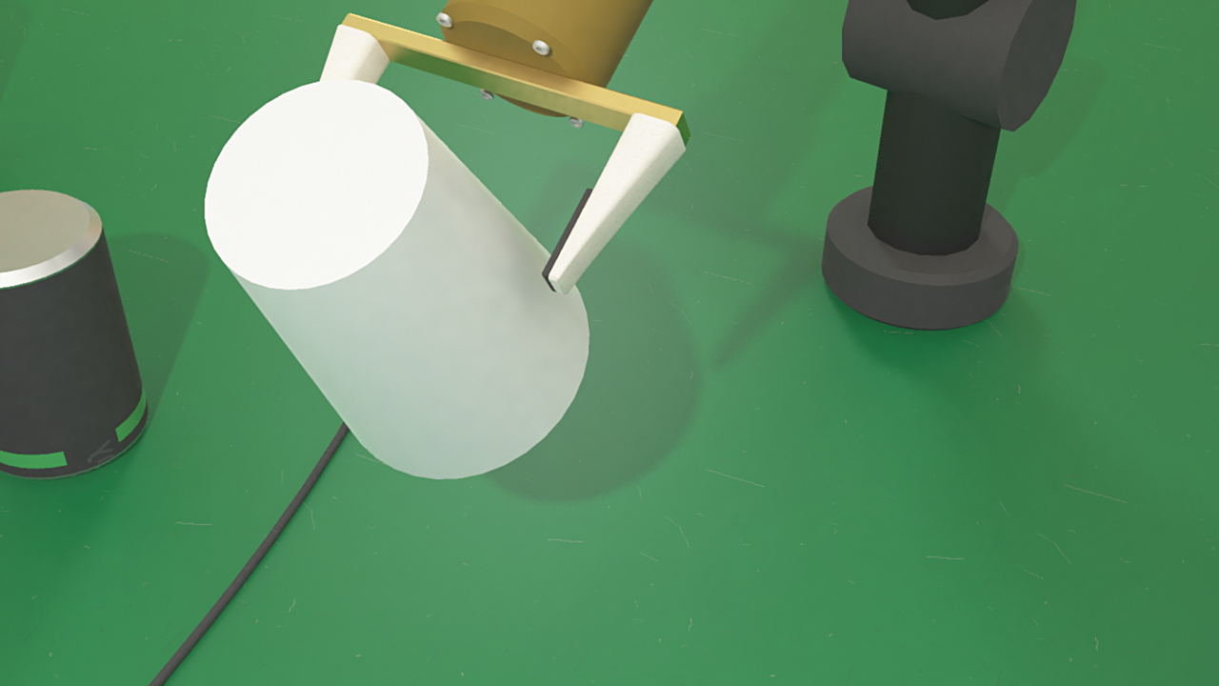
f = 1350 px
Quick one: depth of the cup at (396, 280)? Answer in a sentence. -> The estimated depth of the cup at (396, 280) from the camera is 34.2 centimeters.
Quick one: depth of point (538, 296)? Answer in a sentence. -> The estimated depth of point (538, 296) from the camera is 39.9 centimeters.
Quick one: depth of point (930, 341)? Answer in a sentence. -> The estimated depth of point (930, 341) from the camera is 69.1 centimeters.
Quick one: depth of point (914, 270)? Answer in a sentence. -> The estimated depth of point (914, 270) from the camera is 68.0 centimeters.
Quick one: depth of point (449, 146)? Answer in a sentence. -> The estimated depth of point (449, 146) from the camera is 84.9 centimeters.
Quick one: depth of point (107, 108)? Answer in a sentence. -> The estimated depth of point (107, 108) from the camera is 88.5 centimeters.
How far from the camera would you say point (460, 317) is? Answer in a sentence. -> The estimated depth of point (460, 317) from the camera is 36.6 centimeters.
